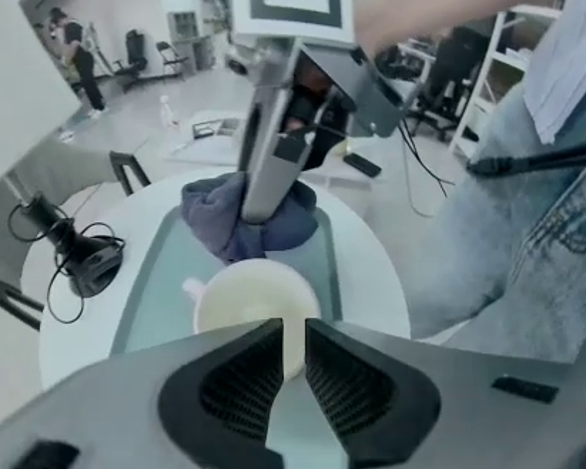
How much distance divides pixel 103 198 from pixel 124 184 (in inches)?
41.60

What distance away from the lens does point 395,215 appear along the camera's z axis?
1310 mm

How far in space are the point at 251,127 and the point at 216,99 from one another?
288.6 centimetres

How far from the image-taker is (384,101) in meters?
0.14

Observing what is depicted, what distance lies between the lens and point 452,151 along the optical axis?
1.95 m

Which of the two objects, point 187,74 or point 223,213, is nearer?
point 223,213

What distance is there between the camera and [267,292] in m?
0.15

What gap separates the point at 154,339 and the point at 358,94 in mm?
290

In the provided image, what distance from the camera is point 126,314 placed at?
8.03 inches

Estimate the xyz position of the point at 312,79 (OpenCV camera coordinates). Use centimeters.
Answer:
(1.3, -9.6, 11.3)

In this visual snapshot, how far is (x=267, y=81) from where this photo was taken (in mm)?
124

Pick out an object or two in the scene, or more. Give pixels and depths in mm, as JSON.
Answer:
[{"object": "mug", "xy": [257, 295], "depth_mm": 147}, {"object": "cloth", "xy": [218, 214], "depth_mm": 137}]

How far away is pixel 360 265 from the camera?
263 mm

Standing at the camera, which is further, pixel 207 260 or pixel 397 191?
pixel 397 191

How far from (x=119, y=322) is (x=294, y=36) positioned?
0.986ft

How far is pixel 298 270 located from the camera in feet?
0.84

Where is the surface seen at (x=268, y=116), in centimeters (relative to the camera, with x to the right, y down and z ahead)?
(-1.5, -7.4, 12.3)

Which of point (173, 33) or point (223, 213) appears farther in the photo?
point (173, 33)
